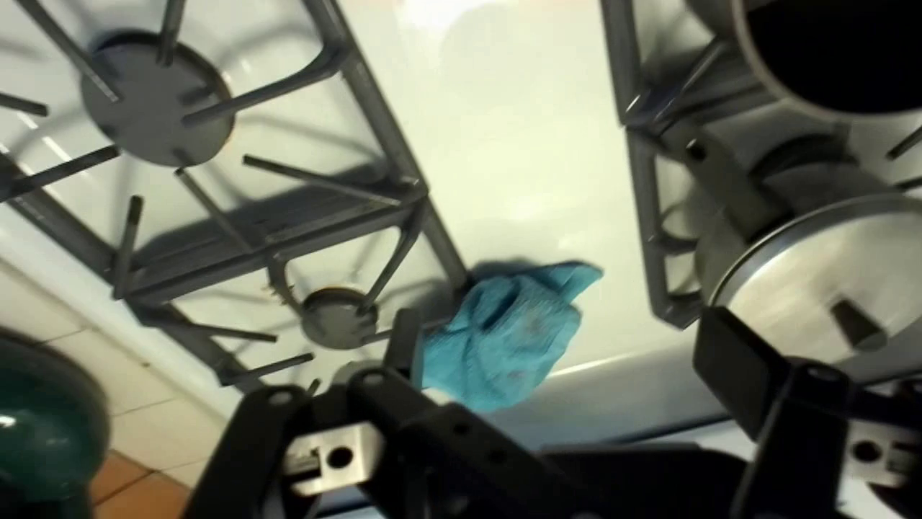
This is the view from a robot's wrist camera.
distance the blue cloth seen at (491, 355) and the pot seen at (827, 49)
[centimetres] around 28.9cm
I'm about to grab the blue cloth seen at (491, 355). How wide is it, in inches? around 3.6in
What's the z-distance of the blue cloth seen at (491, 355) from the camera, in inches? around 16.6in
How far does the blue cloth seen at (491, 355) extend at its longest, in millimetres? around 162mm
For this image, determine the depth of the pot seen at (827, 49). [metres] around 0.273m
